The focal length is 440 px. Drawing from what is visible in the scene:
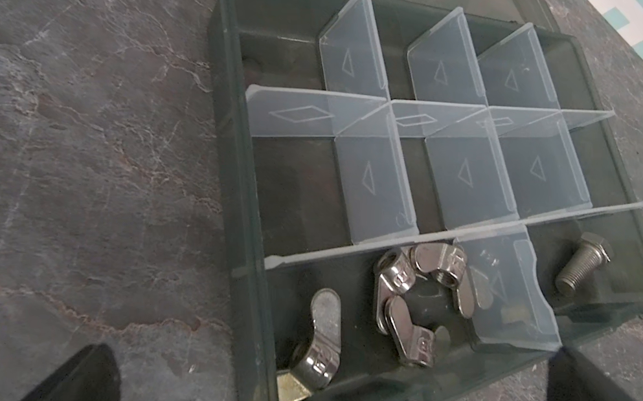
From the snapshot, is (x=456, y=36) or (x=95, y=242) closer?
(x=95, y=242)

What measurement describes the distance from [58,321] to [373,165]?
0.15 metres

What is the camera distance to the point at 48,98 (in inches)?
7.51

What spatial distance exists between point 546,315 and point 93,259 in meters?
0.22

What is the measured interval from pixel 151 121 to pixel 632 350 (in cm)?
38.4

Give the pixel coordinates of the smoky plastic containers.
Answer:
[234, 154]

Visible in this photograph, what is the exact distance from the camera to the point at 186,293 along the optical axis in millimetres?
205

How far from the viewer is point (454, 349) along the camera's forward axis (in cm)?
26.3

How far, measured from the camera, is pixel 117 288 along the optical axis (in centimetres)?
19.2

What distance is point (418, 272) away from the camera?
0.26m

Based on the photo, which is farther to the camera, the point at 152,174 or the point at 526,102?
the point at 526,102

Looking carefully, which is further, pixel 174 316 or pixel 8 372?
pixel 174 316

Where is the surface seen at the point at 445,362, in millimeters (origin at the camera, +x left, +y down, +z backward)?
(-66, 78, -246)

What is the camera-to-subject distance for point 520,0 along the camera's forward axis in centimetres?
37.7

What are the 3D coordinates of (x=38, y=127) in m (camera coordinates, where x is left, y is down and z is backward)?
(0.123, -0.031, -0.188)

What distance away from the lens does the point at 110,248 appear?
19.4 centimetres

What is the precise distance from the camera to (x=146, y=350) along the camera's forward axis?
19.4 cm

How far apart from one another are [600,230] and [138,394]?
1.083 ft
